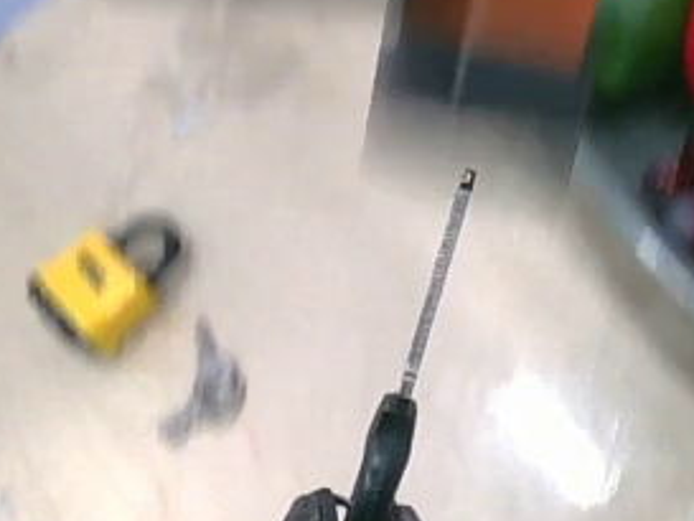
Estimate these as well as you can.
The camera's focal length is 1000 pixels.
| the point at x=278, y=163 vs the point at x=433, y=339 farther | the point at x=278, y=163 |
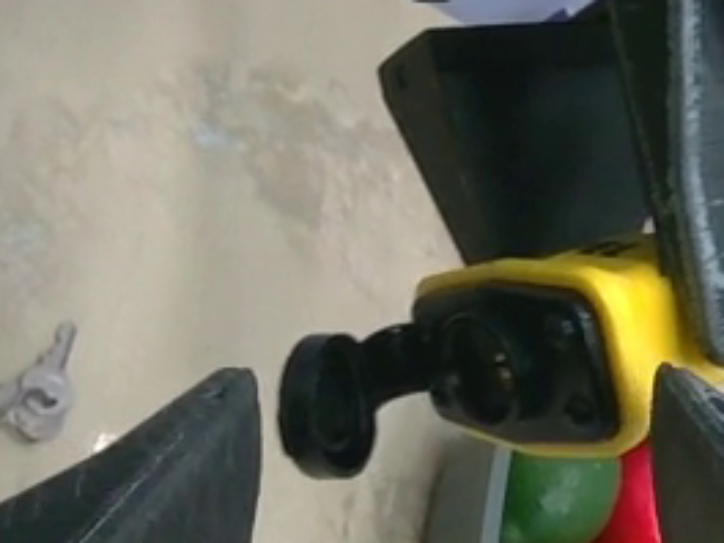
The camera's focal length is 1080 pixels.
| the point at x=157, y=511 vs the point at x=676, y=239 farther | the point at x=676, y=239 |
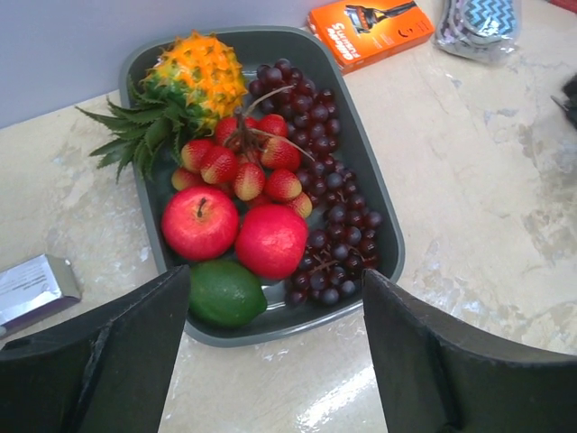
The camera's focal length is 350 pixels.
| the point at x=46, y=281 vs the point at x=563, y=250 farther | the point at x=563, y=250 |
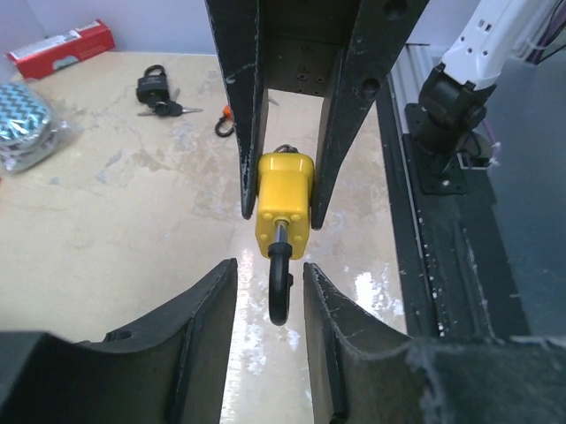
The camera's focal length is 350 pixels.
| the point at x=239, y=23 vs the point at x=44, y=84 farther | the point at x=44, y=84 |
